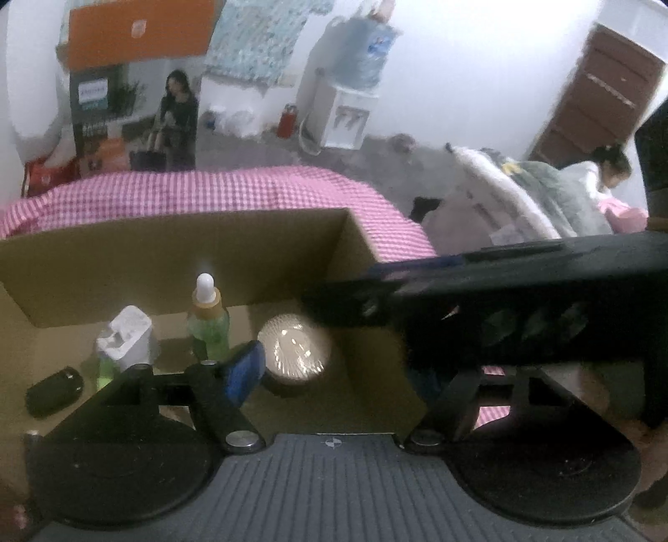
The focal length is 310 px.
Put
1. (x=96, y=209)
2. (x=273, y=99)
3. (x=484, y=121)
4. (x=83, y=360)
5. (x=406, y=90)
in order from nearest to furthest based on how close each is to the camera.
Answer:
(x=83, y=360) → (x=96, y=209) → (x=273, y=99) → (x=406, y=90) → (x=484, y=121)

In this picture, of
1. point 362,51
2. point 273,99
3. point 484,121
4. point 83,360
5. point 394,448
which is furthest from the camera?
point 484,121

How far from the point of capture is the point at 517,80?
1.84 m

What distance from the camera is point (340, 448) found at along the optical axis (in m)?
0.06

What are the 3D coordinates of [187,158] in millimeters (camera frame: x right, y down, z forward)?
(-533, -420, 985)

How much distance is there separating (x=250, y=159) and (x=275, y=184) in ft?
3.58

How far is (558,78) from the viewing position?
188.9 cm

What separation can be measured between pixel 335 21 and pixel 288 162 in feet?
2.80

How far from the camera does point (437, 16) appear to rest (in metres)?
1.33

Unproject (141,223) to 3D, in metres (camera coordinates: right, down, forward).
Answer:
(-0.134, -0.036, 0.184)

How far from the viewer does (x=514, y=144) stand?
2432mm

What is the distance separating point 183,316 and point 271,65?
5.302 feet

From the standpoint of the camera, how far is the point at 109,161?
81.2cm

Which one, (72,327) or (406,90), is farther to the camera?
(406,90)

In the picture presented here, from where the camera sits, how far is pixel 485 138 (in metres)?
2.26

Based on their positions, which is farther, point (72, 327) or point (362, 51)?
point (362, 51)

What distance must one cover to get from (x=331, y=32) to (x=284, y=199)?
4.942ft

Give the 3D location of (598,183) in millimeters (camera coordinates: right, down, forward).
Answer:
(1498, -524, 1265)

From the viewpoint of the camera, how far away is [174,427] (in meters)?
0.06

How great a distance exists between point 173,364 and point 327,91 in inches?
63.85

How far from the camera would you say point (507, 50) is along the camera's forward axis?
1.60 metres

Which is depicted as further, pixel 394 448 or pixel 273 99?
pixel 273 99

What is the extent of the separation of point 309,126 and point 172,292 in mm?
1685
